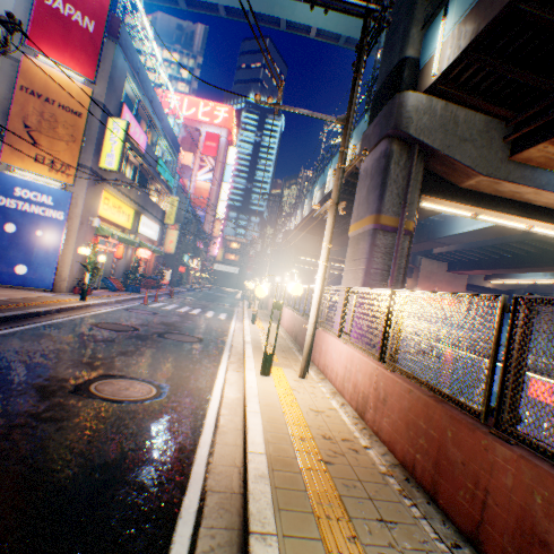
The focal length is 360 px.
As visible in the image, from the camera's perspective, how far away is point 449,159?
12.2 meters

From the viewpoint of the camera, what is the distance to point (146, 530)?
119 inches

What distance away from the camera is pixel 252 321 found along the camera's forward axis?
17.8 m

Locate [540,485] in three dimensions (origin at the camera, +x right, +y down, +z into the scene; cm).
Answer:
(192, 151, 257)

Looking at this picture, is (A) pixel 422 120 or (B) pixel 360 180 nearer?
(A) pixel 422 120

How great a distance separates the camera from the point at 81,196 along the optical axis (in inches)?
652

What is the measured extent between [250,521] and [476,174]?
1296cm

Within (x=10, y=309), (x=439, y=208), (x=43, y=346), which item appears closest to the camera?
(x=43, y=346)

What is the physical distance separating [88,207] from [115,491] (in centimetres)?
1639

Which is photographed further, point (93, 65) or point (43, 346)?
point (93, 65)

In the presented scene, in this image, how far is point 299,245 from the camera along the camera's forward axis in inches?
1730

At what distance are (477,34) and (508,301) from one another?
154 ft

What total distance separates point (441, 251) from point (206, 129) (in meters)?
46.7

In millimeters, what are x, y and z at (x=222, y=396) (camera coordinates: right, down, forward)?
(-1012, 2223, 6771)

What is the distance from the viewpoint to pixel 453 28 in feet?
34.8

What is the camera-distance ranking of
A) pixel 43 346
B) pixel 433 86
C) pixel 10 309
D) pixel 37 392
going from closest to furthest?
pixel 37 392, pixel 43 346, pixel 10 309, pixel 433 86

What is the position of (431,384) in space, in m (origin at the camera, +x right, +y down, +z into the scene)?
(1.79, 1.25, 4.14)

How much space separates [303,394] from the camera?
23.3 ft

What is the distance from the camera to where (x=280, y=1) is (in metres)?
27.1

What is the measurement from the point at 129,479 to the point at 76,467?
571mm

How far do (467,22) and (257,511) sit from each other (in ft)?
41.1

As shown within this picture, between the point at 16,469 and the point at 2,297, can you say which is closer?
the point at 16,469

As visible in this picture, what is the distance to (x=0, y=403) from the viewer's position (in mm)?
4914
